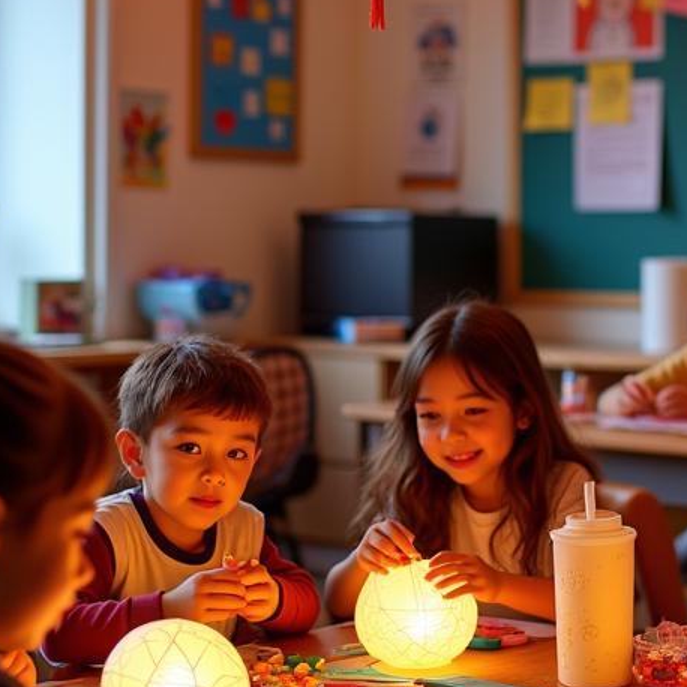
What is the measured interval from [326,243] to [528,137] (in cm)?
74

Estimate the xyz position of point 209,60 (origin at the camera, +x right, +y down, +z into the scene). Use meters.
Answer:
(-0.42, -0.88, 5.38)

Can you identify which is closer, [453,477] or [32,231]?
[453,477]

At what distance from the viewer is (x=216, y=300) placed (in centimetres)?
502

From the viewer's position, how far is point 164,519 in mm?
2232

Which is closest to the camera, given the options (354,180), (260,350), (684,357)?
(684,357)

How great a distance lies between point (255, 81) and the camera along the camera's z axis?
218 inches

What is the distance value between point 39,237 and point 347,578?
9.37ft

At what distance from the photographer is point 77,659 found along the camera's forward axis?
210 cm

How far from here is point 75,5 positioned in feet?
16.4

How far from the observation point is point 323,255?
5.44 m

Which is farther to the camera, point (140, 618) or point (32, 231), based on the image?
point (32, 231)

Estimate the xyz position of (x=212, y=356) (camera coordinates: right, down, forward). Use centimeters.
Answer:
(-16, 1, 213)

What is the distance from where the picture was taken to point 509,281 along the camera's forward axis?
18.3 feet

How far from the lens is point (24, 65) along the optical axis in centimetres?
511

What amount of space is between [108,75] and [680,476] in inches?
86.6

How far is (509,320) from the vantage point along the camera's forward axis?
251 centimetres

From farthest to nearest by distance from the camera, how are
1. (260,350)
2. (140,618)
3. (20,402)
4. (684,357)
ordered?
(260,350)
(684,357)
(140,618)
(20,402)

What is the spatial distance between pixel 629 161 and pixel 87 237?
1649mm

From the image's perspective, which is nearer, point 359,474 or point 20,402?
point 20,402

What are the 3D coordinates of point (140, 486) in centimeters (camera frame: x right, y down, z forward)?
(-27, 19, 233)

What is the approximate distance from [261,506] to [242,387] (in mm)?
2686

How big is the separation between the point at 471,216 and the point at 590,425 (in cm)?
162
